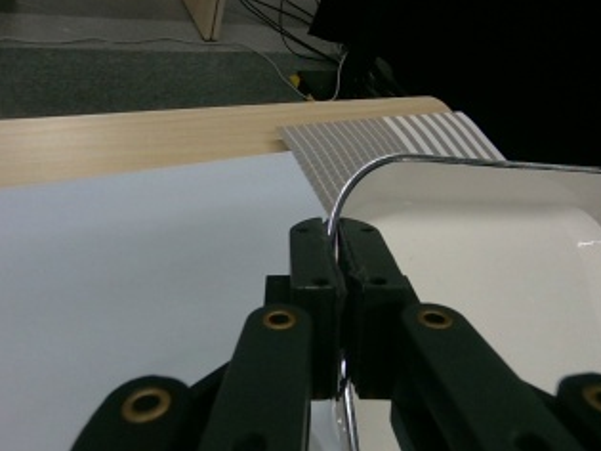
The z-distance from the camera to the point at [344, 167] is 17.1 inches.
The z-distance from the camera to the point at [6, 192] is 11.7 inches.
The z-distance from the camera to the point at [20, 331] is 9.8 inches.
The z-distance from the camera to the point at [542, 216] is 7.7 inches.
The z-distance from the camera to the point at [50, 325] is 10.0 inches.
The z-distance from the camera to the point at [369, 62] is 63.4 inches.
